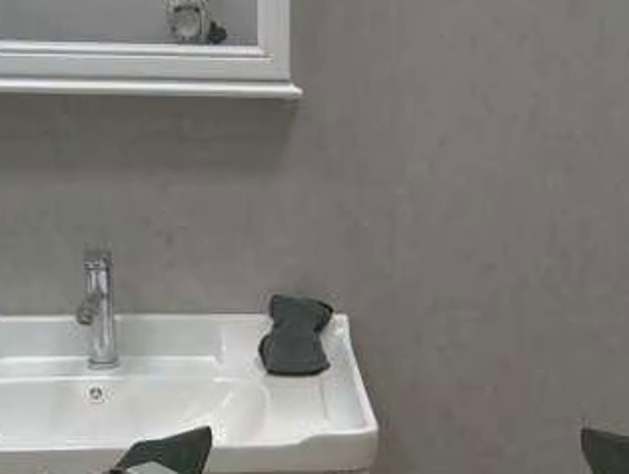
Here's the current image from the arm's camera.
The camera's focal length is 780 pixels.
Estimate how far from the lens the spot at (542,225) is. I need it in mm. It's roughly 1332 mm from the lens.
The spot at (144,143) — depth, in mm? About 1290 mm.
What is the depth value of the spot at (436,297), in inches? Depth: 53.3 in.
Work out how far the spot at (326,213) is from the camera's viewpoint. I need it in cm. Its depth is about 132.3 cm.
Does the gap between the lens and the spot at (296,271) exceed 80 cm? yes
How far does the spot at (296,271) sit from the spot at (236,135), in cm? My estimate is 25.0 cm.
